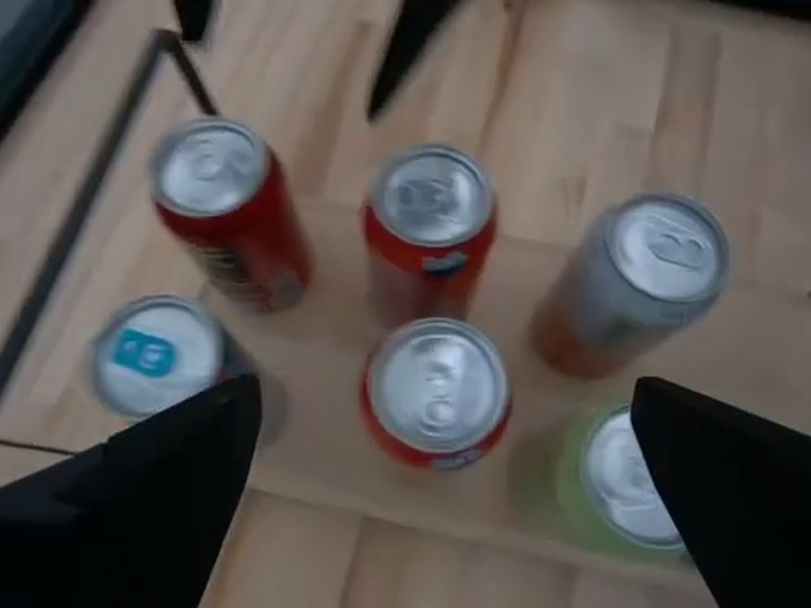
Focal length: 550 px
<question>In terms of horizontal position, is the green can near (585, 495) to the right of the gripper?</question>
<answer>Yes.</answer>
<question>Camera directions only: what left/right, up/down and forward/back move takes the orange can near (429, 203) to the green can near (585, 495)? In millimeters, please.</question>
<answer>right: 57 / down: 119 / back: 41</answer>
